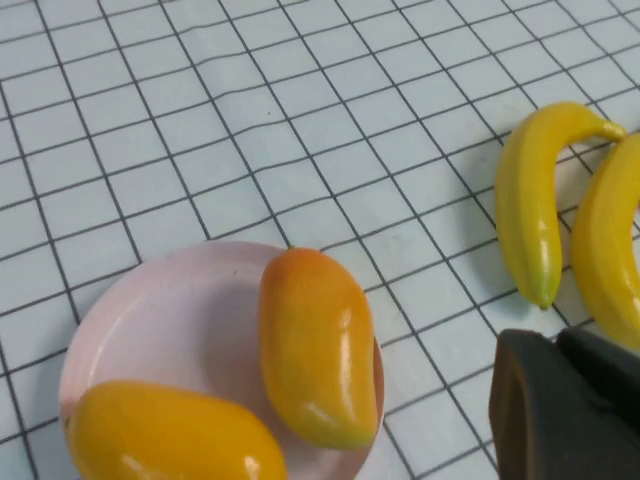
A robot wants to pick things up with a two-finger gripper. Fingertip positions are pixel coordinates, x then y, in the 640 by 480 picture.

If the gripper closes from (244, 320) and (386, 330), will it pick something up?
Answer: Yes

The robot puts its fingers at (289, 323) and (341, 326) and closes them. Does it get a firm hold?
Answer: No

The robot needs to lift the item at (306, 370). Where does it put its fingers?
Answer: [[237, 345], [391, 352]]

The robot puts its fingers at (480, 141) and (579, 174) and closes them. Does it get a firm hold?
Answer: Yes

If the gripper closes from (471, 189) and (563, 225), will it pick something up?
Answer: Yes

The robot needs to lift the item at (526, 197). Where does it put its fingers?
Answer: [[478, 164], [562, 203]]

